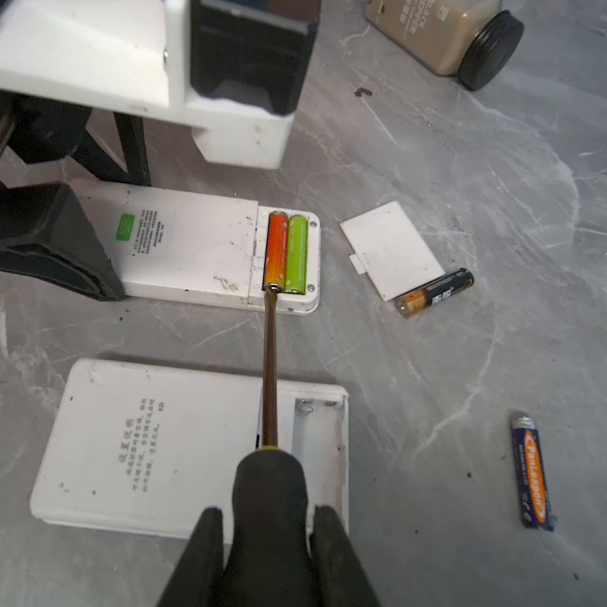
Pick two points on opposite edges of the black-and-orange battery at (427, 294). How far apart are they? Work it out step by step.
Real span ≈ 4.5 cm
Opposite edges: (397, 310), (471, 274)
Span in the image = √((471 − 397)² + (310 − 274)²) = 82 px
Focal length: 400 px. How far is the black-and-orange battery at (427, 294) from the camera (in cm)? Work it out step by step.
Depth = focal length × real span ÷ span in the image = 400 × 4.5 ÷ 82 = 22.0 cm
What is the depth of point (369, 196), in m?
0.239
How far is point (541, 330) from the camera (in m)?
0.206
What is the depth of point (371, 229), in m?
0.223
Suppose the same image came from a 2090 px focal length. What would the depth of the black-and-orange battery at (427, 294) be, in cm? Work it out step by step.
Depth = focal length × real span ÷ span in the image = 2090 × 4.5 ÷ 82 = 114.7 cm
